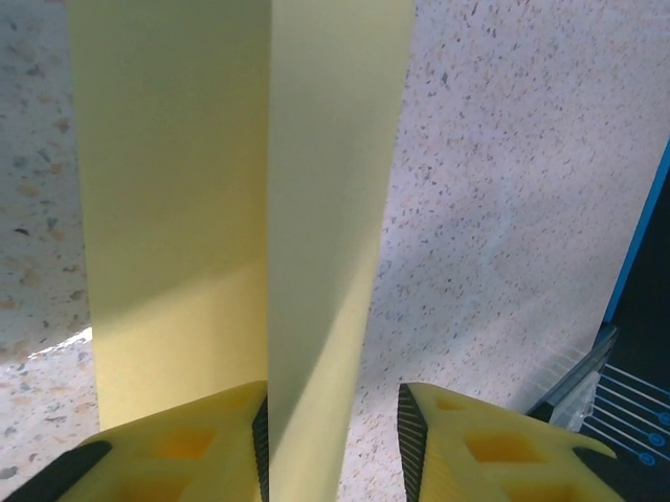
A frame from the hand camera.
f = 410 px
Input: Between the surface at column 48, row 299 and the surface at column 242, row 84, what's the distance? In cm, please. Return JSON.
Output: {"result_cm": 6.8}
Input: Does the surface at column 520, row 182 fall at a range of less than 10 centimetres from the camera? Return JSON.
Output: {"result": false}
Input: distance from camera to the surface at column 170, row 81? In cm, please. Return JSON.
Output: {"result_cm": 9.3}
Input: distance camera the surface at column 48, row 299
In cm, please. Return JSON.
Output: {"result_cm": 9.3}
